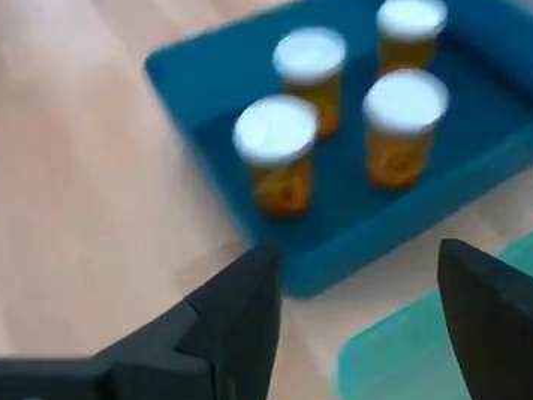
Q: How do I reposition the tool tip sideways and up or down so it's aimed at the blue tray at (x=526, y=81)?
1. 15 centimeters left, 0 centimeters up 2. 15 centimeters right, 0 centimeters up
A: 2.
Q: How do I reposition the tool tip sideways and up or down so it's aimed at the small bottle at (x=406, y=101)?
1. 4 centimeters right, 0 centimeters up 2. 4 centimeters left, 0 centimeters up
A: 1.
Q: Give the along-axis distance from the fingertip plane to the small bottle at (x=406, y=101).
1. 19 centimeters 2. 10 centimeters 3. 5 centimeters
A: 1.
